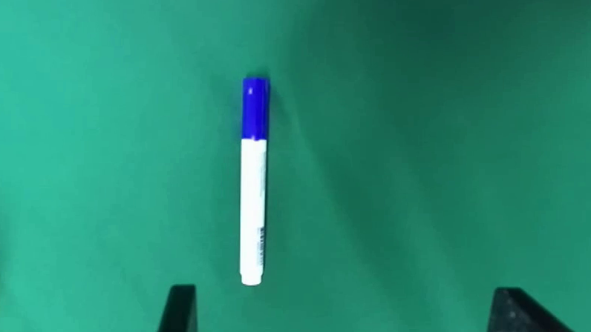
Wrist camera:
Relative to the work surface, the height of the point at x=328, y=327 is 0 cm.
